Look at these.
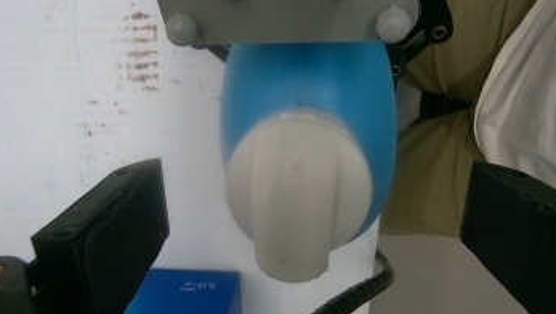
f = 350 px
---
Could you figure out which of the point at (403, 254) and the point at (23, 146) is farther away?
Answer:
point at (403, 254)
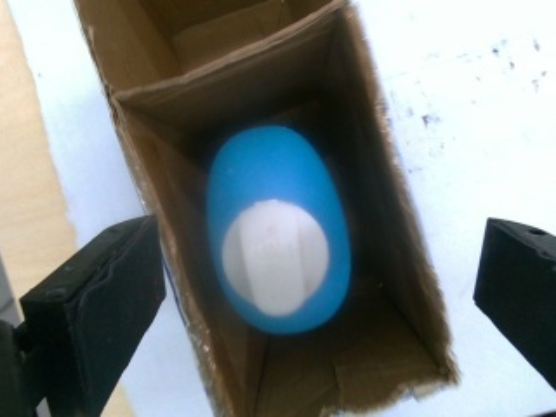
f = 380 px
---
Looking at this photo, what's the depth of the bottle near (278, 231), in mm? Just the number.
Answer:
110
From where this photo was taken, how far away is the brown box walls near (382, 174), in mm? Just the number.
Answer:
156
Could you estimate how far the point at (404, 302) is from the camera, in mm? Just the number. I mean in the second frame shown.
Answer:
197
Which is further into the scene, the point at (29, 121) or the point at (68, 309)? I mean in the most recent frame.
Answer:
point at (29, 121)
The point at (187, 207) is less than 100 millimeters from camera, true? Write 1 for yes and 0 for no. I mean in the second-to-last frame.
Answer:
0
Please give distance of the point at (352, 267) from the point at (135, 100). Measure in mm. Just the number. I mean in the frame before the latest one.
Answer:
275
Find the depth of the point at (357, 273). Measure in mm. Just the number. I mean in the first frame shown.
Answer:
363
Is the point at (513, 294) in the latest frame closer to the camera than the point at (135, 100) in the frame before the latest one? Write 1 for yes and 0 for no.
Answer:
1
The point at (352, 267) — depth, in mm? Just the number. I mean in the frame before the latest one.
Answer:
362
